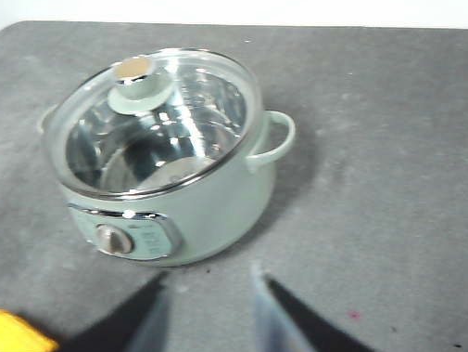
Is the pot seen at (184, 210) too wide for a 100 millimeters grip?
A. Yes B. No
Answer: A
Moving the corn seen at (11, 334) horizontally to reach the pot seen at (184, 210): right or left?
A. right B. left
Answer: A
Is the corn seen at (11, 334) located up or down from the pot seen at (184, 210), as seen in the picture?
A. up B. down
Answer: B
